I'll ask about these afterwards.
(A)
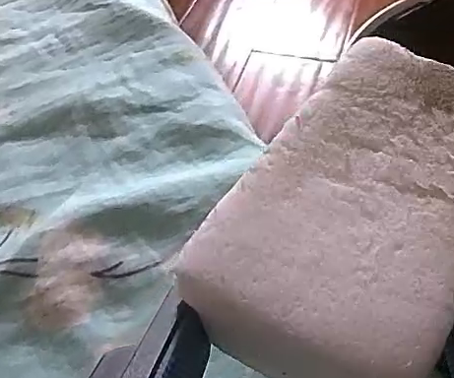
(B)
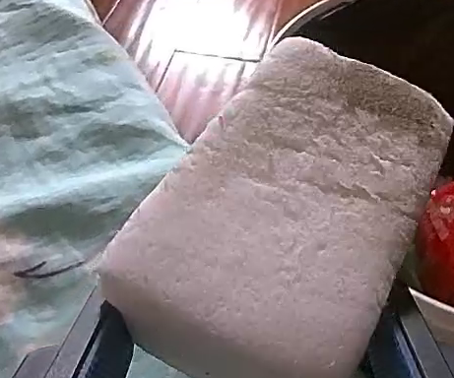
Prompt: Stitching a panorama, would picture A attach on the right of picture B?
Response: No.

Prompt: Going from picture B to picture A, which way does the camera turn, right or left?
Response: Left.

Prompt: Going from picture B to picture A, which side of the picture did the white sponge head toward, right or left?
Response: Right.

